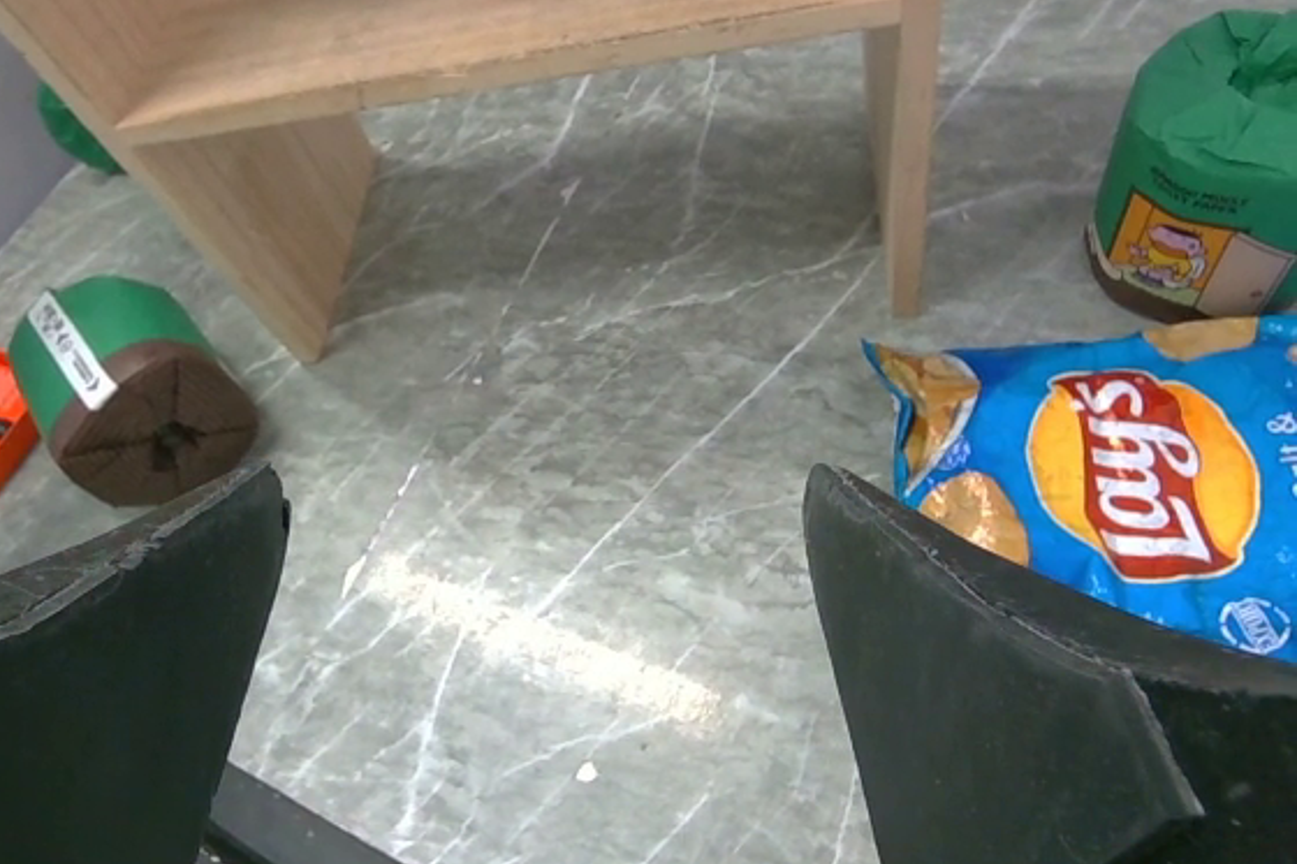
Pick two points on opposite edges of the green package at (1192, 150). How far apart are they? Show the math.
True size: about 14.1 cm
Edges: (1192, 26), (1192, 316)
Size in the image = 316 - 26 = 290 px
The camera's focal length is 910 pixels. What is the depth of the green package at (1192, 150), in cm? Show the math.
Depth = focal length * true size / size in the image = 910 * 14.1 / 290 = 44.2 cm
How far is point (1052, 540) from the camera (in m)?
0.392
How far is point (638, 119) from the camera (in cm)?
67.1
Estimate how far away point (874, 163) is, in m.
0.587
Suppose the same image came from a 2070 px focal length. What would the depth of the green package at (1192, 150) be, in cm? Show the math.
Depth = focal length * true size / size in the image = 2070 * 14.1 / 290 = 100.6 cm
